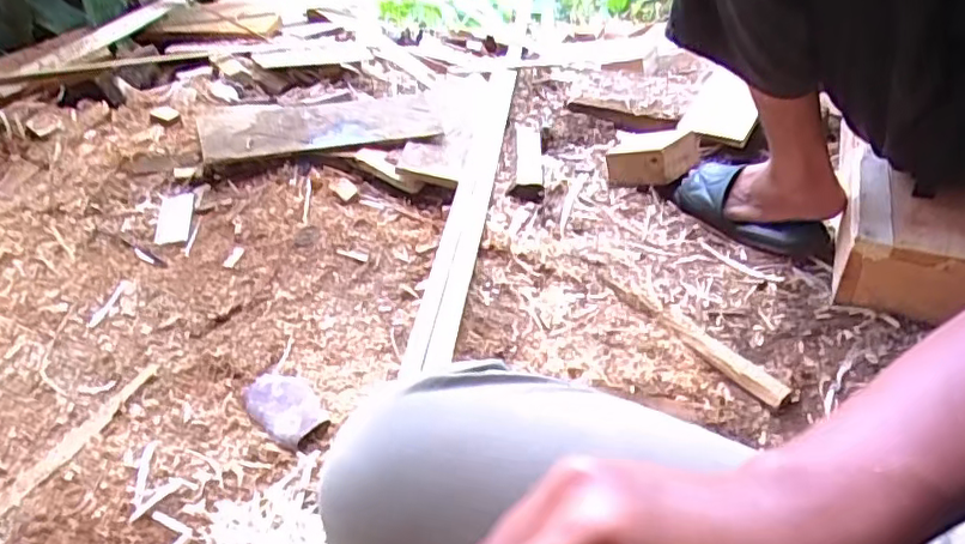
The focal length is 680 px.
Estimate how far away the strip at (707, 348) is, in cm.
89.7
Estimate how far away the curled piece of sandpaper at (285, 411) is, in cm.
77.3
